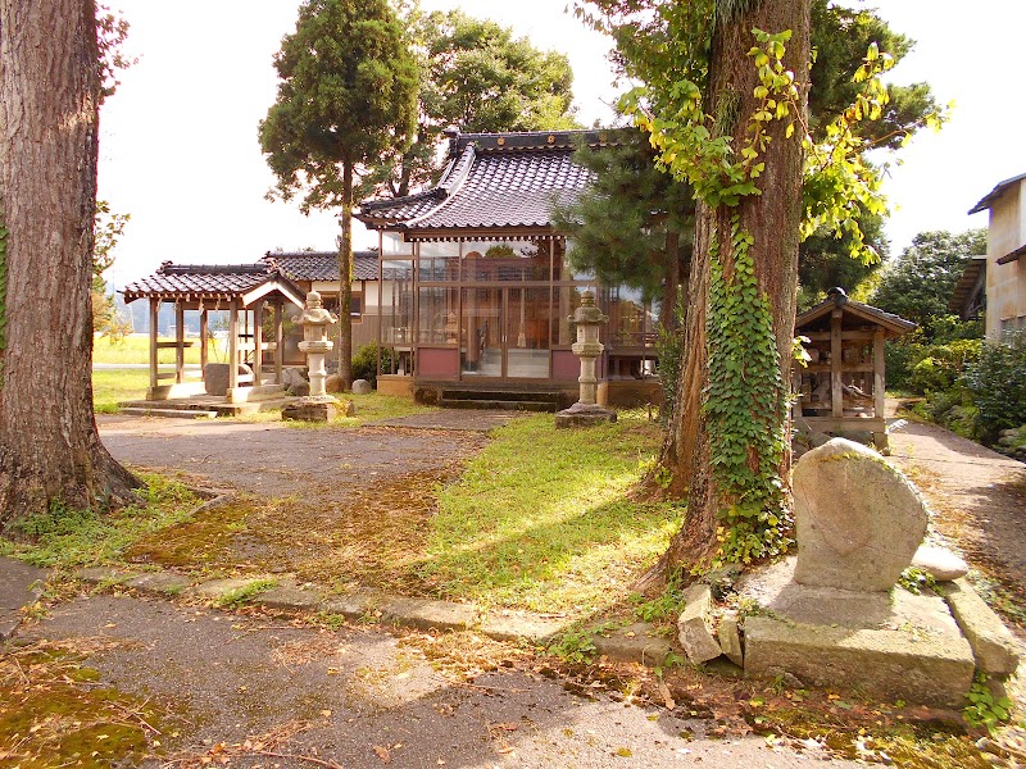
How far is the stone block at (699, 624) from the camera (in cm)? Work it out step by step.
Opposite edges: (689, 587), (704, 663)
Real span ≈ 35.6 cm
Span in pixels = sqrt((704 - 689)^2 + (663 - 587)^2) = 77 px
Focal length ≈ 720 px
Depth = focal length * real span / span in pixels = 720 * 35.6 / 77 = 332.9 cm
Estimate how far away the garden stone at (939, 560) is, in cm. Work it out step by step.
Opposite edges: (917, 549), (964, 577)
Real span ≈ 28.8 cm
Span in pixels = sqrt((964 - 917)^2 + (577 - 549)^2) = 55 px
Depth = focal length * real span / span in pixels = 720 * 28.8 / 55 = 377.0 cm
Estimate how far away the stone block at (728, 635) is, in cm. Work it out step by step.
Opposite edges: (730, 610), (738, 667)
Real span ≈ 26.1 cm
Span in pixels = sqrt((738 - 730)^2 + (667 - 610)^2) = 58 px
Depth = focal length * real span / span in pixels = 720 * 26.1 / 58 = 324.0 cm
